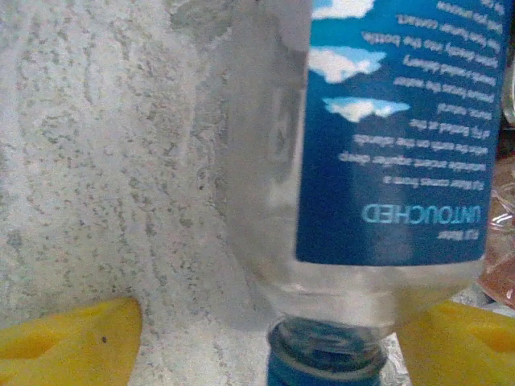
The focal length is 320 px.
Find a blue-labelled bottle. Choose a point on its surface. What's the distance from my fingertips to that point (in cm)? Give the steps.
Where the fingertips would meet: at (265, 312), depth ≈ 9.3 cm
Blue-labelled bottle: at (365, 118), depth ≈ 5.5 cm
Forward = object depth - fingertip depth = 5.5 - 9.3 = -3.8 cm
Right of the fingertips ≈ 1.7 cm
Down from the fingertips ≈ -4.8 cm
Straight-line distance = √(forward² + right² + down²) = √((-3.8)² + 1.7² + (-4.8)²) = 6.4 cm
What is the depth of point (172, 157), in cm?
9.2
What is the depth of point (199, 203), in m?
0.10
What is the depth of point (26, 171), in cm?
7.8
